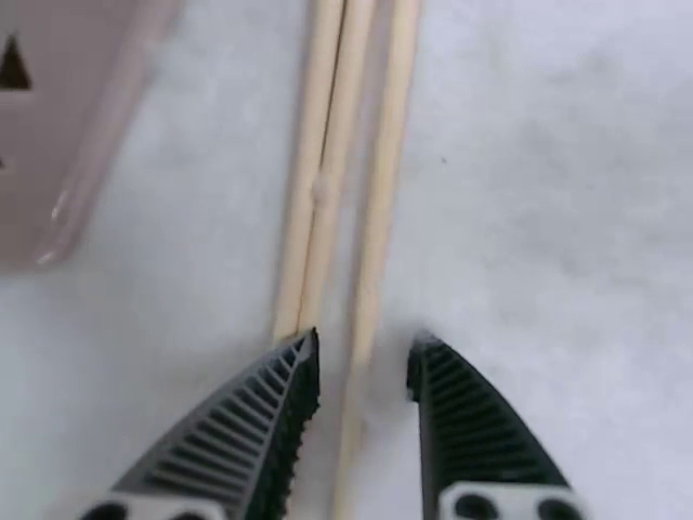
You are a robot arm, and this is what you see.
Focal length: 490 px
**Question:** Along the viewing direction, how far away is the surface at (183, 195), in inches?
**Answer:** 4.6 in

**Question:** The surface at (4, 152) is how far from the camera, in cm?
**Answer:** 11.9 cm

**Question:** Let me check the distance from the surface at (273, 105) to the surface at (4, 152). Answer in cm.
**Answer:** 6.8 cm

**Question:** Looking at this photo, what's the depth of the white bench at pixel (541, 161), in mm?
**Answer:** 106 mm

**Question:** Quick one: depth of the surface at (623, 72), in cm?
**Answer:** 9.9 cm

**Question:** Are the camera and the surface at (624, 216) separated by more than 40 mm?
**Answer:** yes

